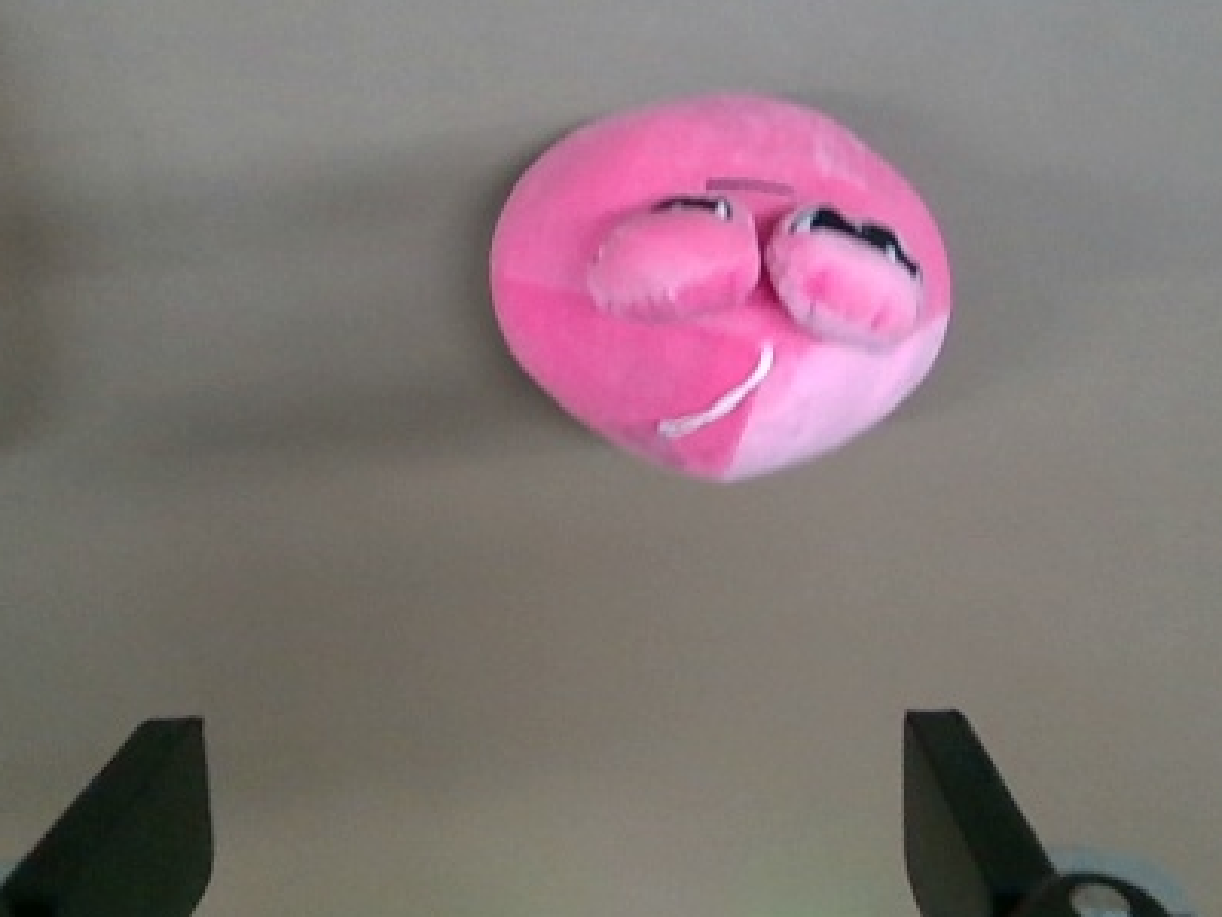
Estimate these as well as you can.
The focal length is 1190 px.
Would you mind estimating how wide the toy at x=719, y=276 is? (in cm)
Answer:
~16.3 cm
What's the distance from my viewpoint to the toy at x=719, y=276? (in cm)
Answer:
~36.7 cm
